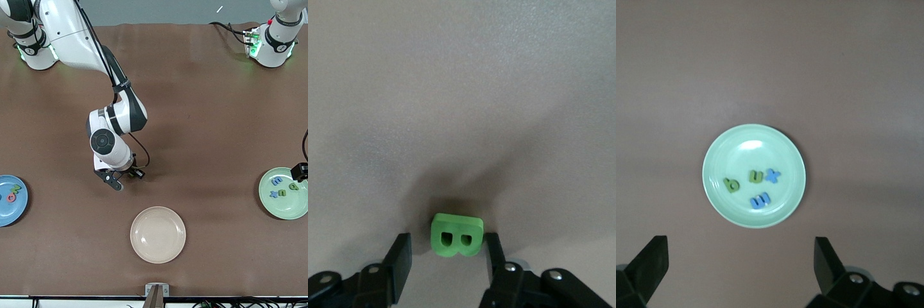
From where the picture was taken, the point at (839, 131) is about 466 millimeters away.
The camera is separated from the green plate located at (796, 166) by 467 millimeters.
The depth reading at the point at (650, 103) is 508 millimeters.
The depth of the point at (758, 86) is 476 millimeters.
